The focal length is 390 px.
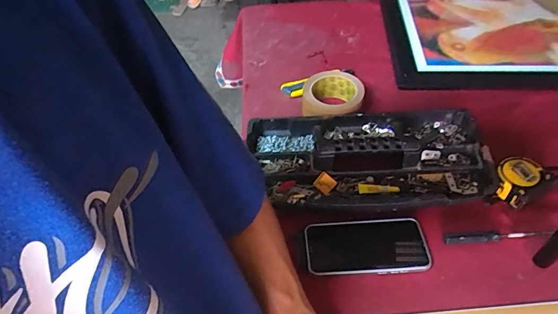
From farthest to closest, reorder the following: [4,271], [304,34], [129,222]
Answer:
[304,34], [129,222], [4,271]

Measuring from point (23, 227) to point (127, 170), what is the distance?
6.2 cm

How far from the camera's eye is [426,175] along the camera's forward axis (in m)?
0.585

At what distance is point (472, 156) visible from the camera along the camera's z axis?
1.929 feet

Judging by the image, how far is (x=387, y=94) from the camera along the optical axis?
76.0 centimetres

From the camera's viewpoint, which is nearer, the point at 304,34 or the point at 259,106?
the point at 259,106

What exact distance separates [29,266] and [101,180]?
2.00 inches

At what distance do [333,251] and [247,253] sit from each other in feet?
0.728

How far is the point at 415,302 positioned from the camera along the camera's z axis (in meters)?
0.466

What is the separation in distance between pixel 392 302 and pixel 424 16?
673mm

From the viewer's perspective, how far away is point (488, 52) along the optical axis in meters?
0.768

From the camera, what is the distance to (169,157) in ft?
0.780

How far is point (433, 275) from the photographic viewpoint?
0.498 meters

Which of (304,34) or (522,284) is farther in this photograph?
(304,34)

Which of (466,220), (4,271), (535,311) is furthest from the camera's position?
(466,220)

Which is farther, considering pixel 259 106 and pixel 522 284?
pixel 259 106

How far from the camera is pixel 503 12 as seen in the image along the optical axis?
2.805 feet

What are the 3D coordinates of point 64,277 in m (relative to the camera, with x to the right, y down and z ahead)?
(-0.087, 0.049, 0.157)

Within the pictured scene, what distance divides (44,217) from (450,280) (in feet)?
1.579

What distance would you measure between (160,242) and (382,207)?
0.387 metres

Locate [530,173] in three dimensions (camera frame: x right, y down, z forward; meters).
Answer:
(0.358, 0.023, 0.549)

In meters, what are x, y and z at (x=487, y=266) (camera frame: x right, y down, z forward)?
(0.267, 0.141, 0.496)

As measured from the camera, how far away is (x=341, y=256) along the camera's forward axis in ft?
1.813
